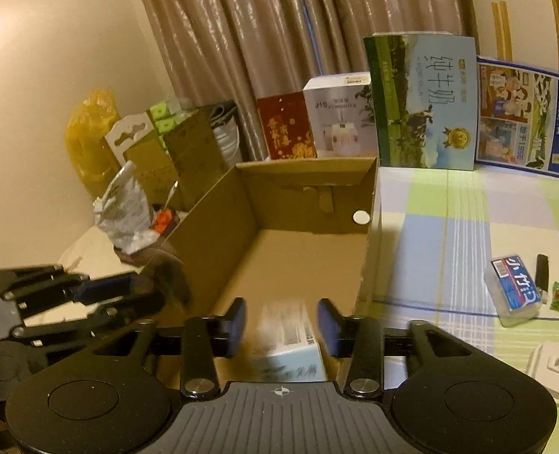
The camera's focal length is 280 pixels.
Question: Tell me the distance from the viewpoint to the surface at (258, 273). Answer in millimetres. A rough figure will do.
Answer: Looks like 409 mm.

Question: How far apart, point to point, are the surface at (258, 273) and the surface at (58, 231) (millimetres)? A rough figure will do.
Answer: They're about 1468 mm apart.

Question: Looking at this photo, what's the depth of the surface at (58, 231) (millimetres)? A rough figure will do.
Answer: Somewhere near 1229 mm.

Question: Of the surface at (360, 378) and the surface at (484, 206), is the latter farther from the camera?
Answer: Yep

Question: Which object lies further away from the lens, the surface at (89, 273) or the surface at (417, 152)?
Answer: The surface at (89, 273) lies farther out.

